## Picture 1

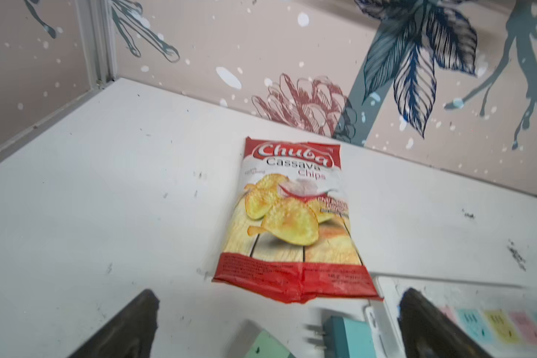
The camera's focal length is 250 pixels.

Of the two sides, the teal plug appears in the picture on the right.
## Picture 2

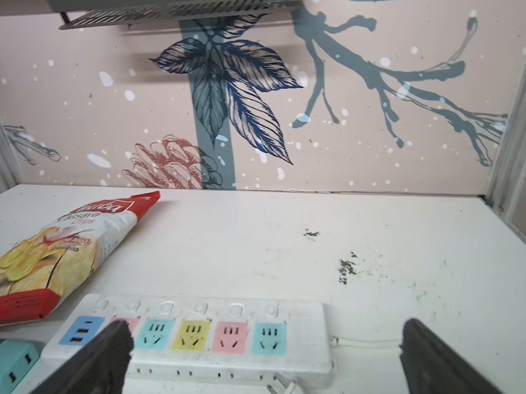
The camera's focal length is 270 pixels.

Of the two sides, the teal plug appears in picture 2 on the left.
